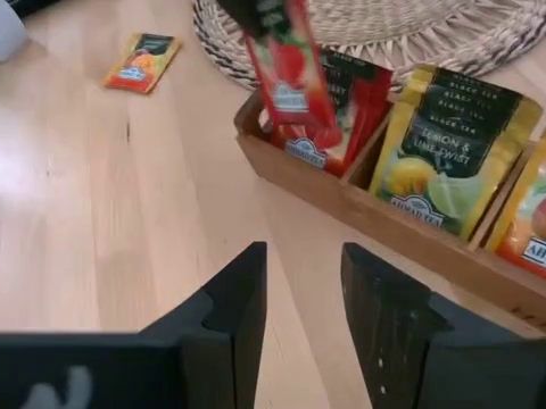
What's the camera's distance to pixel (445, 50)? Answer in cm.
Pixel (445, 50) sits about 29.3 cm away.
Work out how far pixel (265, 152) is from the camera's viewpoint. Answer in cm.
I'd estimate 24.2 cm.
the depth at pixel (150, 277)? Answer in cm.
Estimated at 27.5 cm.
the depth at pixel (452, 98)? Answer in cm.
I'd say 19.0 cm.
